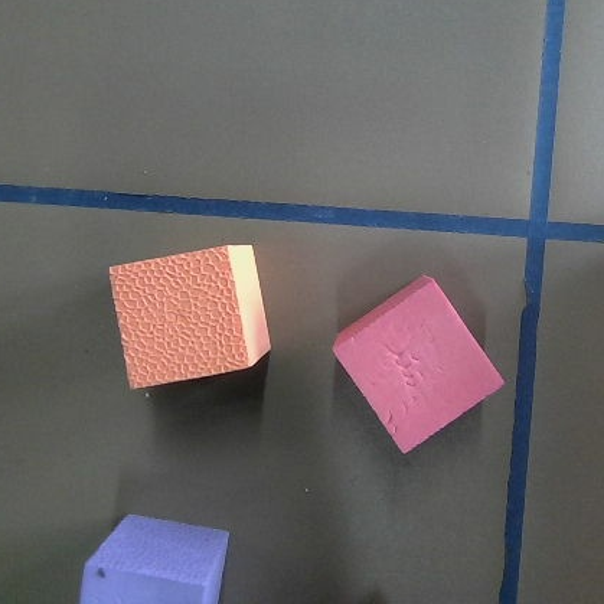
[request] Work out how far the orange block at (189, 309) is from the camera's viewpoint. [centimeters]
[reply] 31.9cm.
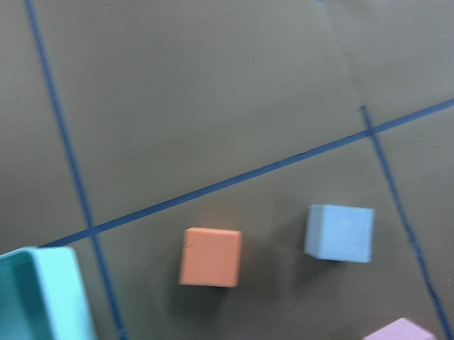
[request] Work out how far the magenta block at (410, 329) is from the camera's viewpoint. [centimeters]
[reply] 41.3cm.
